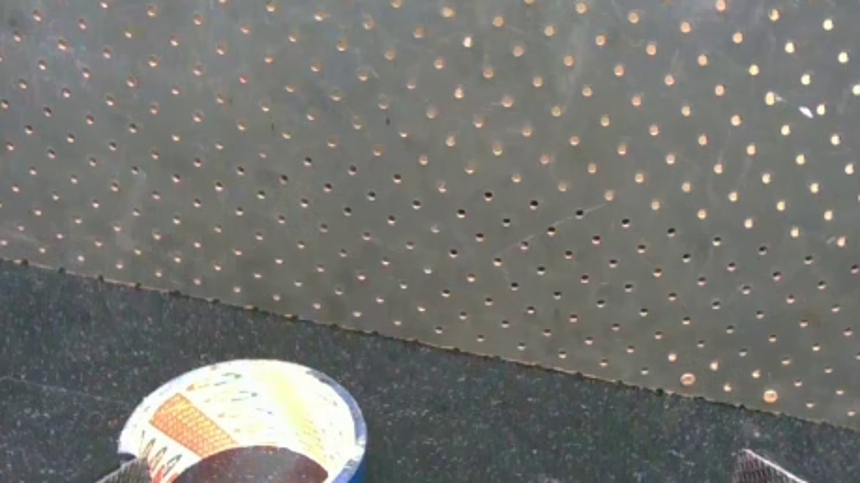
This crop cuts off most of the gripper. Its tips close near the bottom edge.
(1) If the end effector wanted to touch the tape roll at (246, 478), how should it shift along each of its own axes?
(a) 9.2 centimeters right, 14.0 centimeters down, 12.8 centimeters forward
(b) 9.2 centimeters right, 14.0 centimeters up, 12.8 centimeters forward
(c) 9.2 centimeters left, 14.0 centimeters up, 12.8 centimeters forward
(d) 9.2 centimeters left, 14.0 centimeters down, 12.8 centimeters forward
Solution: d
